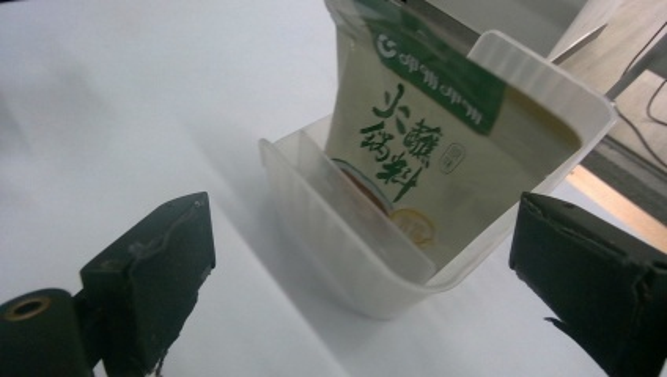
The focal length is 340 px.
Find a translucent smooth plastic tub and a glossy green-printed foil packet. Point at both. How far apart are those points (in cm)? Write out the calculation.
Translucent smooth plastic tub: at (376, 269), depth ≈ 15.8 cm
Glossy green-printed foil packet: at (445, 143), depth ≈ 16.3 cm
Offset across the image ≈ 6.8 cm
Depth offset = 16.3 - 15.8 = 0.5 cm
Straight-line distance = √(offset across the image² + depth offset²) = √(6.8² + 0.5²) = 6.8 cm
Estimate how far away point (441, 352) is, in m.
0.225
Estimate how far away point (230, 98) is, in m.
0.330
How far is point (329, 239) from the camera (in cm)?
19.3
